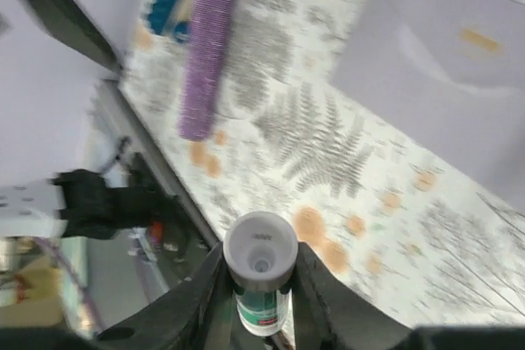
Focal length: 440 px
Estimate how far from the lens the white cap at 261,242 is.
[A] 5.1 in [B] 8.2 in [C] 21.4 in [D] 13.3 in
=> [A] 5.1 in
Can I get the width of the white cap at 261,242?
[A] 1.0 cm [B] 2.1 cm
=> [B] 2.1 cm
